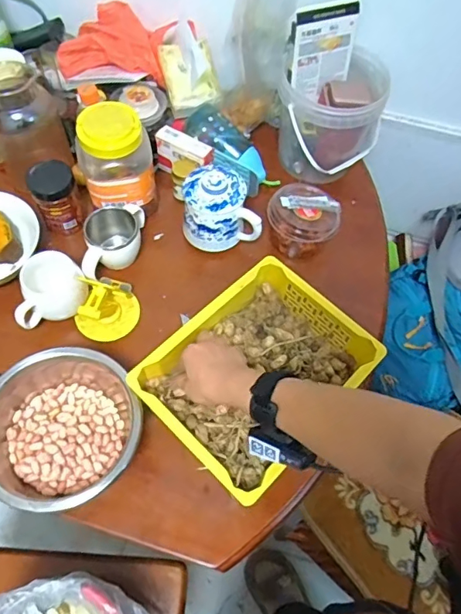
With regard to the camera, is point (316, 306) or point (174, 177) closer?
point (316, 306)

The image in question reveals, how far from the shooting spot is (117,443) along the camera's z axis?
0.633 metres

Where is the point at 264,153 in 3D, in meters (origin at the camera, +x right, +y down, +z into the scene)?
(0.070, -0.314, 0.966)

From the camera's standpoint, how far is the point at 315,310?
0.679m

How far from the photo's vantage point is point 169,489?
62.9 cm

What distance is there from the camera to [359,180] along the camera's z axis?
2.875 ft

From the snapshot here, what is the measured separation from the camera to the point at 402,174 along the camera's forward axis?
3.410ft

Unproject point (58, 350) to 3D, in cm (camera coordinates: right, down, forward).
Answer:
(-22.3, 5.7, 61.2)

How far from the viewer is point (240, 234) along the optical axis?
0.781 meters

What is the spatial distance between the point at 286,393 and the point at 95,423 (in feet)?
1.017

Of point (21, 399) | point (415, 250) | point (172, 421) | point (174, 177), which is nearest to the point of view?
point (172, 421)

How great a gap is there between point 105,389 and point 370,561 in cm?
54.9

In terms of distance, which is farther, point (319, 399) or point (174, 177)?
point (174, 177)

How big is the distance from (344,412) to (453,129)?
2.558ft

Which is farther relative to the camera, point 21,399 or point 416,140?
point 416,140

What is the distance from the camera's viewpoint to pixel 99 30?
2.785 ft

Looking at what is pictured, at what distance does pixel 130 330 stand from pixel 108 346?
0.040 m

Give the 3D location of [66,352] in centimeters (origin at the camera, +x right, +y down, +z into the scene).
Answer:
(-21.3, 5.9, 61.5)

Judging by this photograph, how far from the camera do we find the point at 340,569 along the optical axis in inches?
33.00

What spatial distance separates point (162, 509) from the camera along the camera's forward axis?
0.622 metres

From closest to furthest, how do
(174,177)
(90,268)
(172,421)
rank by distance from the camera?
(172,421) → (90,268) → (174,177)

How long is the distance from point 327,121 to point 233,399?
478 mm

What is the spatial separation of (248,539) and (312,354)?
10.00 inches
